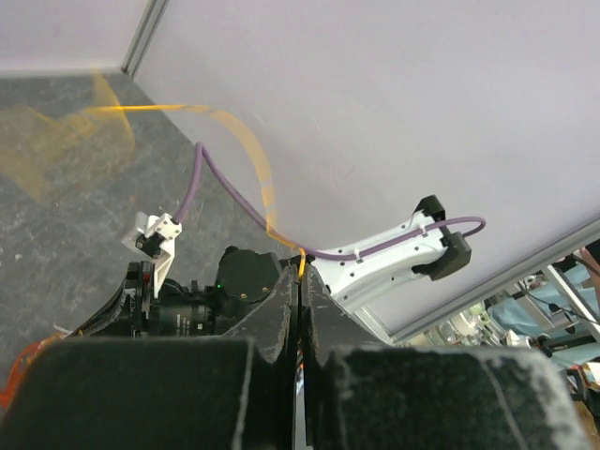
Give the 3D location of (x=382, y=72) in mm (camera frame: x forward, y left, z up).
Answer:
(748, -158, 313)

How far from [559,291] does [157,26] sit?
118.6 cm

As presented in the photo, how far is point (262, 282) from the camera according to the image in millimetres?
355

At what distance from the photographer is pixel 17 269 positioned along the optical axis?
525 millimetres

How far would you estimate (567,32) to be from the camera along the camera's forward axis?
2.008ft

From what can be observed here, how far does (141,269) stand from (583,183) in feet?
2.516

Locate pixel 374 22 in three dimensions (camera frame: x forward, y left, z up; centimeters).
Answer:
(72.0, -13.6, 40.1)

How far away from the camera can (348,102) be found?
0.798 m

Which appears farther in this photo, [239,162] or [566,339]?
[566,339]

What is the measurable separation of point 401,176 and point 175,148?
1.780 ft

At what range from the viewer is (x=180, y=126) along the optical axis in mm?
977

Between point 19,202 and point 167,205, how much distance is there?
0.254 metres

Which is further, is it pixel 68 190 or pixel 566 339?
pixel 566 339

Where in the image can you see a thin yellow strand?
(254, 159)

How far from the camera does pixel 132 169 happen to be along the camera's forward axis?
77.1cm

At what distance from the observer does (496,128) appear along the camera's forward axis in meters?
0.705

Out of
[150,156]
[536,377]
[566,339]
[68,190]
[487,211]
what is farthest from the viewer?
[566,339]

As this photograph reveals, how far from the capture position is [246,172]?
0.963 metres
